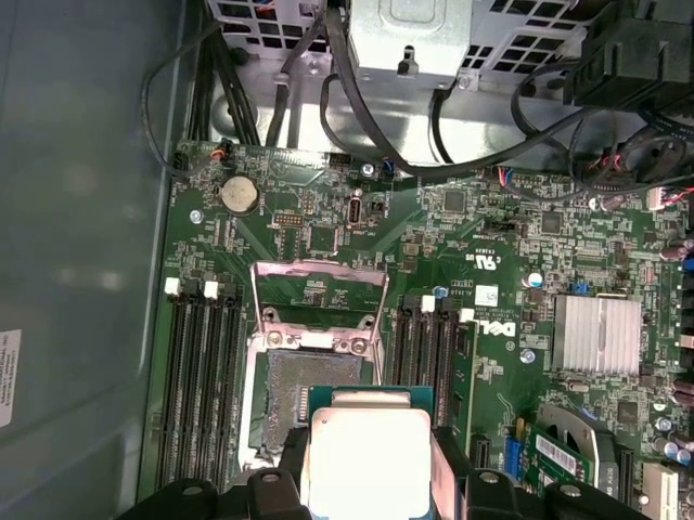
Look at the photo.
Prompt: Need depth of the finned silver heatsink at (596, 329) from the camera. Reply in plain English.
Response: I'd say 0.237 m.

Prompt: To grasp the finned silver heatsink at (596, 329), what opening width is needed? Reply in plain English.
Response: It's about 0.047 m across.

